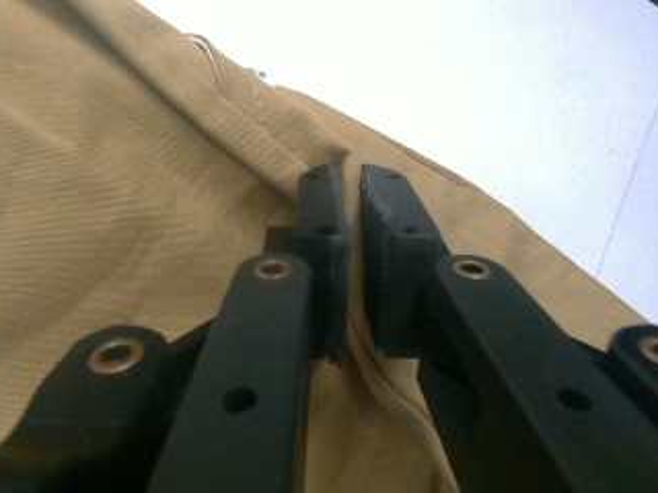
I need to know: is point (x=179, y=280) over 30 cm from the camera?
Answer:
no
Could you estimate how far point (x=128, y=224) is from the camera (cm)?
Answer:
about 12.8 cm
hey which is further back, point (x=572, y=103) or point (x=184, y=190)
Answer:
point (x=572, y=103)
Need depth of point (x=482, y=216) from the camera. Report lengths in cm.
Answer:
about 17.8 cm
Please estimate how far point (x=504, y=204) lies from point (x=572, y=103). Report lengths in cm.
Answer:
about 8.8 cm
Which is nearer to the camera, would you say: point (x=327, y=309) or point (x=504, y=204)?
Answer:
point (x=327, y=309)
